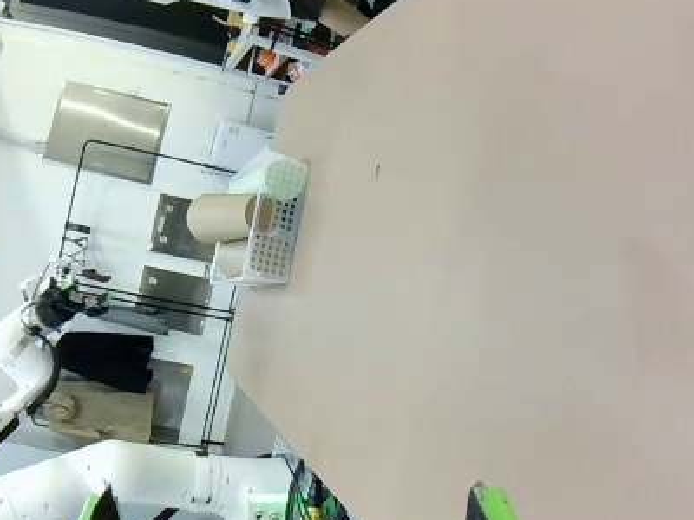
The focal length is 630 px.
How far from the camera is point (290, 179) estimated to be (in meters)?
0.878

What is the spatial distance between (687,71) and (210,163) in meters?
4.059

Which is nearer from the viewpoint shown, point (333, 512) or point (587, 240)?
point (587, 240)

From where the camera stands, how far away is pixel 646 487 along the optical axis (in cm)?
29.1

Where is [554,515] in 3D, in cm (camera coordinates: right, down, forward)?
(12.9, 15.2, 34.7)

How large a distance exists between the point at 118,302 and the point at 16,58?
5.987 ft

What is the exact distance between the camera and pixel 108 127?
12.865ft

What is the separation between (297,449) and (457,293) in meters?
0.358

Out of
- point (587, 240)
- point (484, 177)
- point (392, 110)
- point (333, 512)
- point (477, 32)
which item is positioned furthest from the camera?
point (333, 512)

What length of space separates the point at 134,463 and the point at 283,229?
1.551 feet

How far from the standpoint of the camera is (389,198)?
0.666m

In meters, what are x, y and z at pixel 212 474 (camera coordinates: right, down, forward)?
(-0.234, 0.376, 1.043)

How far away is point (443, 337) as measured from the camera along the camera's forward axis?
515 mm

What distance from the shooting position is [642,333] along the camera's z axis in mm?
323

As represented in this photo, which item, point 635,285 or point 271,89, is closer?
point 635,285

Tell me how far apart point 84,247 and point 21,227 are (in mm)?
444

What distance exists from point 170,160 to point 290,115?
3153 mm

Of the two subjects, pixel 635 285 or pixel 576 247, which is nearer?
pixel 635 285

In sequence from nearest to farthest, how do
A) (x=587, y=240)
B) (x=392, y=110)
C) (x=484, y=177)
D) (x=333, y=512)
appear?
(x=587, y=240), (x=484, y=177), (x=392, y=110), (x=333, y=512)

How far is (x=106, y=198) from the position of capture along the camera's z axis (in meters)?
3.935

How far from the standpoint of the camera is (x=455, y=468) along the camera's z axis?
0.454 meters

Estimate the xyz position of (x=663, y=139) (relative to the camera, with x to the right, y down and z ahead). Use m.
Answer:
(0.185, -0.073, 0.333)

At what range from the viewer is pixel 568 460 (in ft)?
1.151
